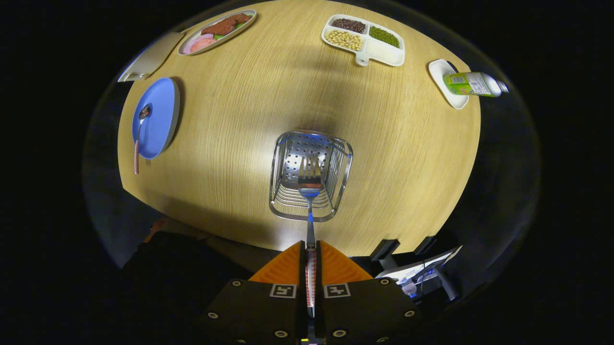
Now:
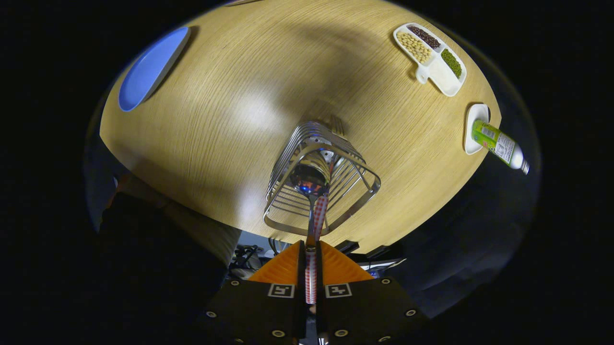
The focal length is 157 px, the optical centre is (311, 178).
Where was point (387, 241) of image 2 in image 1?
[430, 230]
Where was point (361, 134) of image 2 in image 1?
[343, 127]
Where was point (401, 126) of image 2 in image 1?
[374, 108]
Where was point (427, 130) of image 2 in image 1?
[401, 102]
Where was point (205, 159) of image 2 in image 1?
[228, 187]
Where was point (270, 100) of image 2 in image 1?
[261, 128]
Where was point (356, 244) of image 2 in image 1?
[396, 242]
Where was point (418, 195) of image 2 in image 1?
[435, 168]
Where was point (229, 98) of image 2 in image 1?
[231, 134]
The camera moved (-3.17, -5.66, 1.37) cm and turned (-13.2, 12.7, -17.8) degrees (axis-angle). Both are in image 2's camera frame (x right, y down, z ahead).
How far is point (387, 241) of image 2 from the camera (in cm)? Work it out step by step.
In image 1: (430, 230)
Lens distortion: too large to triangulate
Estimated depth ≈ 40.6 cm
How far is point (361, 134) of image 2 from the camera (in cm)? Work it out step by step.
In image 1: (343, 127)
Lens distortion: too large to triangulate
Estimated depth ≈ 19.0 cm
